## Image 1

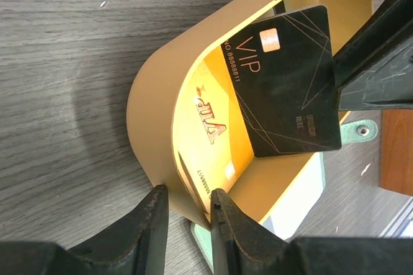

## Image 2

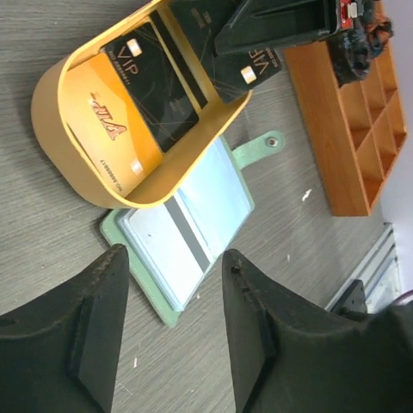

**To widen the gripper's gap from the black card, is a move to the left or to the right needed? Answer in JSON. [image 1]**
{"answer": "left"}

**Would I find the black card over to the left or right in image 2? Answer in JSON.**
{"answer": "left"}

